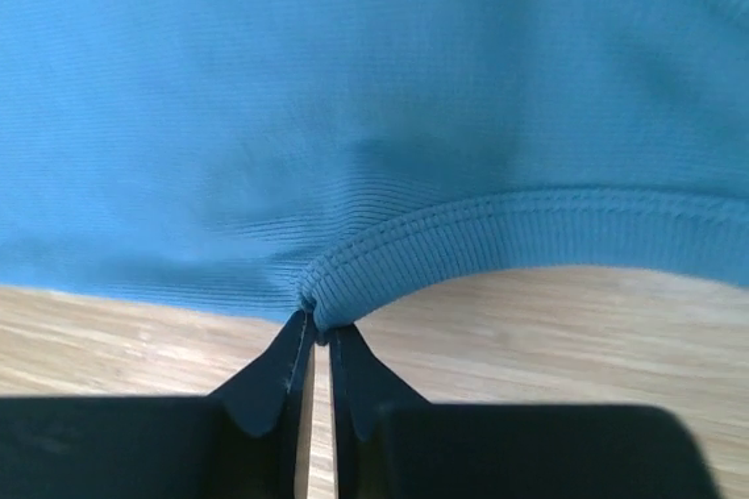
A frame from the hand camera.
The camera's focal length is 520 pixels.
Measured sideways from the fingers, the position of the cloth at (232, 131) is 1 inch left.
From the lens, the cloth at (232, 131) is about 6 inches away.
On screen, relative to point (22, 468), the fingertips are higher.
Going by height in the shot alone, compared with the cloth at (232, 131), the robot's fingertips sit lower.
